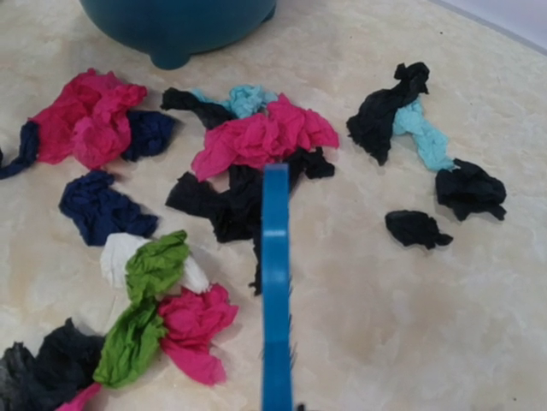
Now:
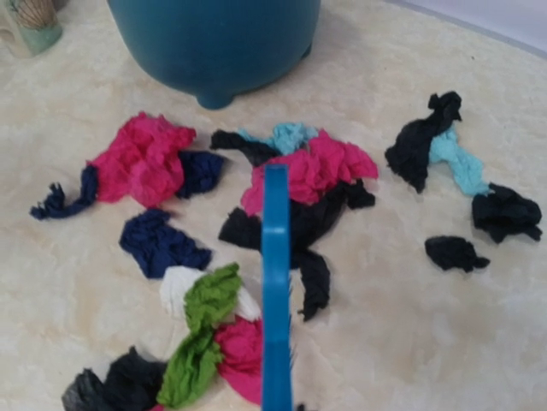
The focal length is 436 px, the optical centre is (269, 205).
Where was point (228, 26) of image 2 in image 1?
out of view
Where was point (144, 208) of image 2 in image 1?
[87, 170]
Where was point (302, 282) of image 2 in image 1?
[255, 252]
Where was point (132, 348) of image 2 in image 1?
[69, 320]
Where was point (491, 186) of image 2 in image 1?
[455, 161]
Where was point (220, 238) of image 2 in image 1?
[167, 204]
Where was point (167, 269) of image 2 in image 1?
[110, 236]
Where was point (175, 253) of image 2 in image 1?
[118, 218]
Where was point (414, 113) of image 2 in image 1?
[378, 84]
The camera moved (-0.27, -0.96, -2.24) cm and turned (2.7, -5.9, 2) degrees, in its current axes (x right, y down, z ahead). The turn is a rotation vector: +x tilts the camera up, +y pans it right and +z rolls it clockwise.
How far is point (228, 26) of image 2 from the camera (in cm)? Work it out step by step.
Match in image 1: out of view, so can't triangulate
Depth by eye ≈ 33.5 cm
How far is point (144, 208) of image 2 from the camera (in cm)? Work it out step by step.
Match in image 1: (87, 170)
Lens distortion: too large to triangulate
Depth by eye ≈ 36.8 cm
